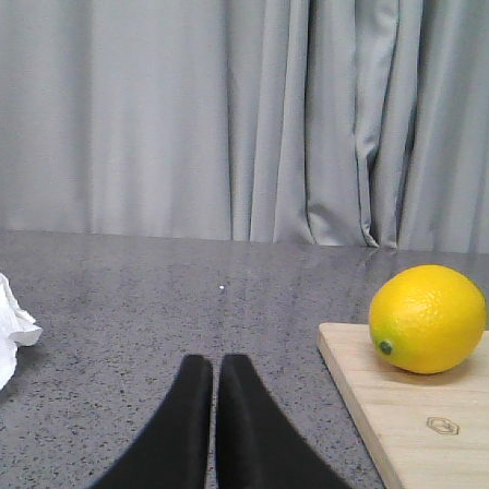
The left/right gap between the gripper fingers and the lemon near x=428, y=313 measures 13 centimeters to the right.
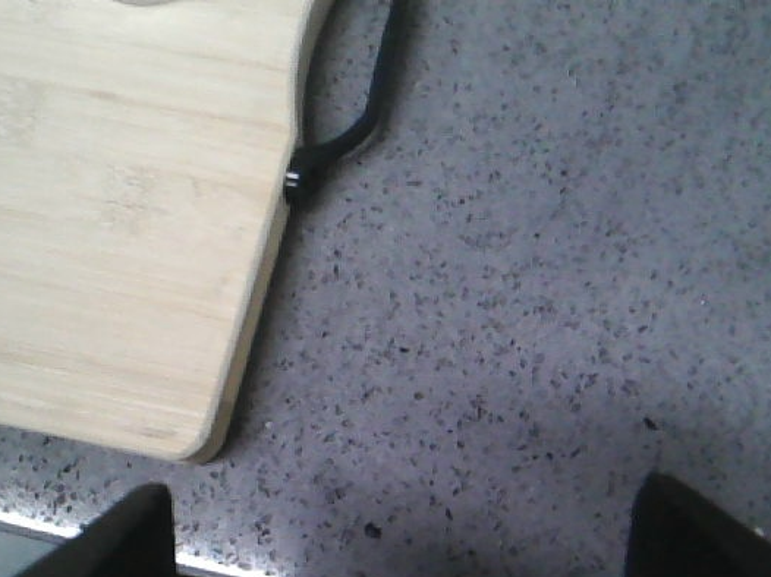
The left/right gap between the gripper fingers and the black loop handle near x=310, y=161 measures 3 centimeters to the left.
